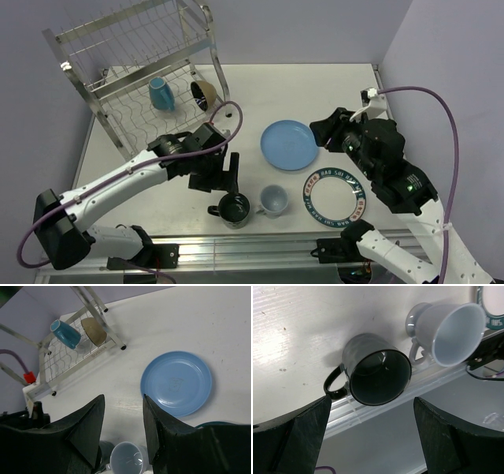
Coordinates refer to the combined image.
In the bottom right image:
Question: Fingertips: closer than 200 mm to the dark mug near column 377, row 370? Reply YES or NO.
Answer: YES.

Question: how much left or right till im lined up with the pale cup near column 449, row 331
Answer: 118 mm to the right to line up with the pale cup near column 449, row 331.

